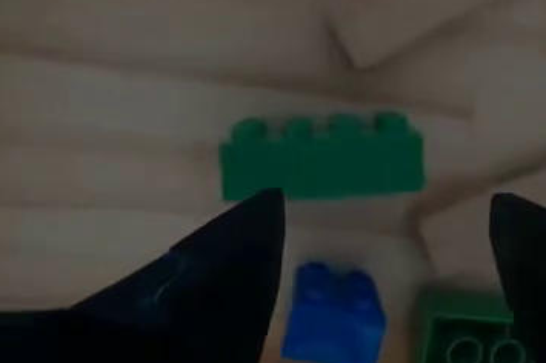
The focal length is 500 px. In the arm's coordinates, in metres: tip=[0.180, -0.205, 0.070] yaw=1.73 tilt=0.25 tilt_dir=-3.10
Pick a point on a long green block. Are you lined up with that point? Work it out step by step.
Long green block: pixel (322, 157)
Spot straight below the gripper: (374, 163)
Error right in the picture ≈ -0.017 m
Error up in the picture ≈ 0.002 m
Picture right, in the arm's axes = (cos(yaw), sin(yaw)) = (cos(1.73), sin(1.73)) = (-0.159, 0.987)
Picture up, in the arm's axes = (-sin(yaw), cos(yaw)) = (-0.987, -0.159)
Move = error right · picture right + error up · picture up = -0.017 · (-0.159, 0.987) + 0.002 · (-0.987, -0.159) = (0.001, -0.017) m
Goal = tip + move = (0.180, -0.205) + (0.001, -0.017) = (0.181, -0.222) m
Length of the move = √(0.001² + (-0.017)²) = 0.017 m
Lined up (within 0.02 m)? 0.017 < 0.02, so yes
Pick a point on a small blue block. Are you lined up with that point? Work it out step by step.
Small blue block: pixel (329, 314)
Spot straight below the gripper: (374, 163)
Error right in the picture ≈ -0.014 m
Error up in the picture ≈ -0.051 m
Picture right, in the arm's axes = (cos(yaw), sin(yaw)) = (cos(1.73), sin(1.73)) = (-0.159, 0.987)
Picture up, in the arm's axes = (-sin(yaw), cos(yaw)) = (-0.987, -0.159)
Move = error right · picture right + error up · picture up = -0.014 · (-0.159, 0.987) + (-0.051) · (-0.987, -0.159) = (0.053, -0.006) m
Goal = tip + move = (0.180, -0.205) + (0.053, -0.006) = (0.233, -0.211) m
Length of the move = √(0.053² + (-0.006)²) = 0.053 m
Lined up (within 0.02 m)? 0.053 ≥ 0.02, so no
